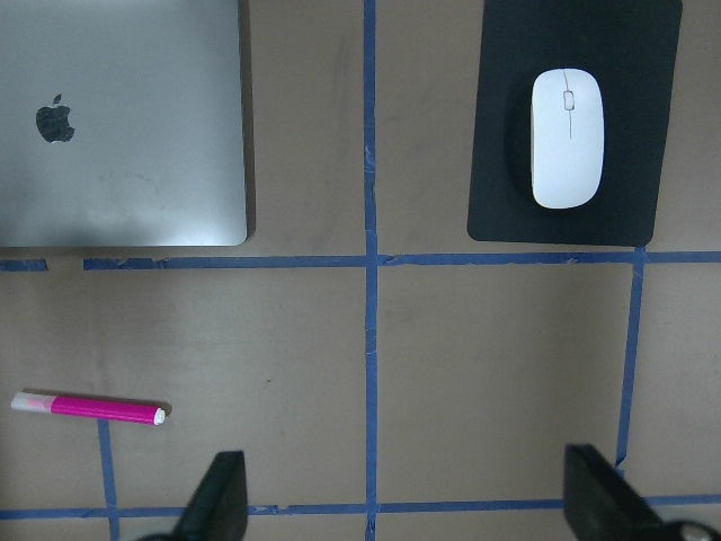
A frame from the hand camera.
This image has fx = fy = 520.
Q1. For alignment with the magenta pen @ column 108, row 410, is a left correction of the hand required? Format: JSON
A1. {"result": true}

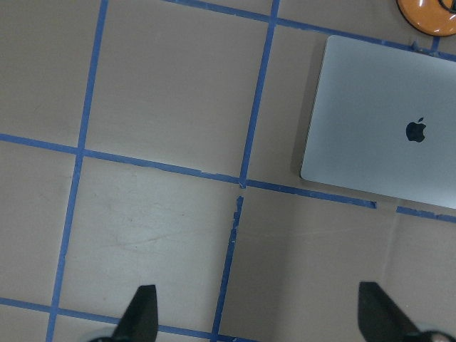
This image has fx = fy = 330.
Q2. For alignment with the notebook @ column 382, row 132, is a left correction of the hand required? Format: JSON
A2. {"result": false}

